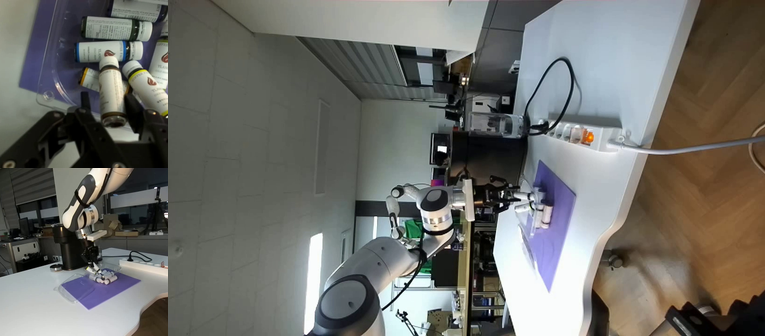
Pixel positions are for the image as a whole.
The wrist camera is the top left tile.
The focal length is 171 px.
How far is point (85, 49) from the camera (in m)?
0.197
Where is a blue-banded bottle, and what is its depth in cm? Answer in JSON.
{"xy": [90, 51], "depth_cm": 19.7}
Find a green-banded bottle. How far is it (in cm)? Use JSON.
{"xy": [165, 61], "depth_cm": 19.0}
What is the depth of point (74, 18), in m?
0.218
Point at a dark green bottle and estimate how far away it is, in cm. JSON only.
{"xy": [108, 29], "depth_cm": 19.1}
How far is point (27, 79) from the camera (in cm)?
23.8
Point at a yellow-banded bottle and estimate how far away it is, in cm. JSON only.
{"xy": [151, 91], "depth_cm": 17.1}
